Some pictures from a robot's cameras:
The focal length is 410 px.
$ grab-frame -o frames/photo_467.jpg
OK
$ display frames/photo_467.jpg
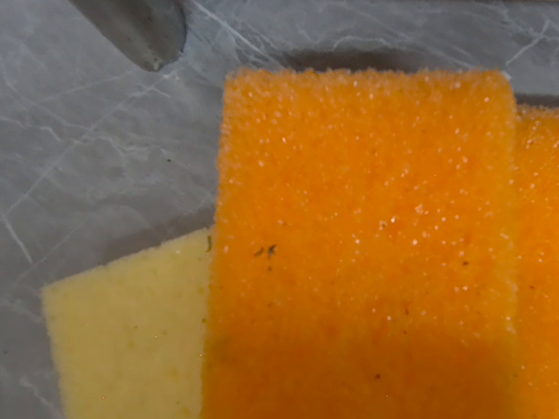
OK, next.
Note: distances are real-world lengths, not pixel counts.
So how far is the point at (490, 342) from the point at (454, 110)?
Looks like 48 mm.
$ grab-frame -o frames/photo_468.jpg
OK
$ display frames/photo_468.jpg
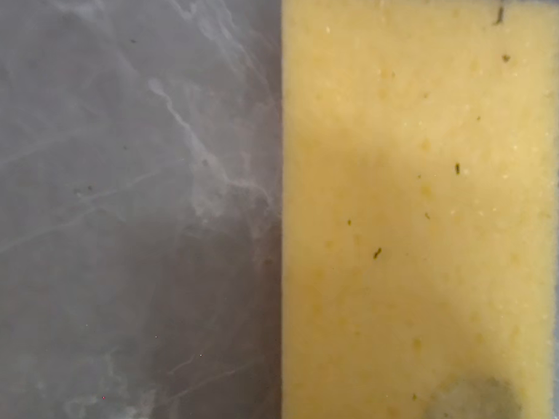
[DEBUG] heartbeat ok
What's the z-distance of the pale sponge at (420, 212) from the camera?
The camera is 94 mm from the pale sponge at (420, 212).
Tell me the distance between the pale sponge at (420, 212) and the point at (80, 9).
Best guess: 97 mm.
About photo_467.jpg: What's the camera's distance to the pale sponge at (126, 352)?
The camera is 119 mm from the pale sponge at (126, 352).
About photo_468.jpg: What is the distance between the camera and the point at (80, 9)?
Estimated at 121 mm.
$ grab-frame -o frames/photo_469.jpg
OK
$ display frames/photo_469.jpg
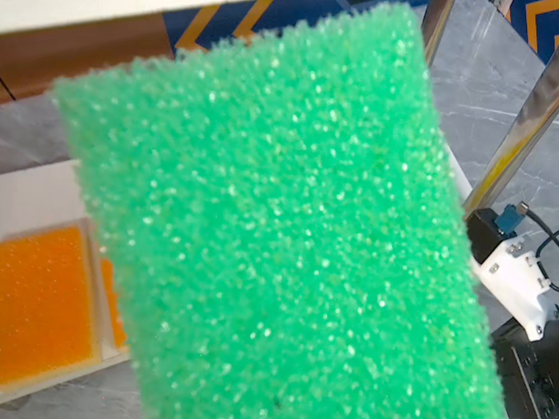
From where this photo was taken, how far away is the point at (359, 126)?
Maybe 80 mm.
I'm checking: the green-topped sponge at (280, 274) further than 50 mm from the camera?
Yep.
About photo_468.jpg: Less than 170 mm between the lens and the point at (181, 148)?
Yep.
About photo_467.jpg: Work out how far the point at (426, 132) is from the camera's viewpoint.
The camera is 90 mm from the point at (426, 132).
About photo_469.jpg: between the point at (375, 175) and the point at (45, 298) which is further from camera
I think the point at (45, 298).
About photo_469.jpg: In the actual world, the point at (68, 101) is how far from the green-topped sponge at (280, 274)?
Just about 46 mm.
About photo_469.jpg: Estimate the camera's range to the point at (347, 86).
The camera is 81 mm from the point at (347, 86).
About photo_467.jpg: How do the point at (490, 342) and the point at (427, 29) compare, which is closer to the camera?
The point at (490, 342), I think.
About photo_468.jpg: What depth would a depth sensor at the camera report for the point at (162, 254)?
Around 117 mm.
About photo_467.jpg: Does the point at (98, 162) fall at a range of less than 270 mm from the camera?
Yep.
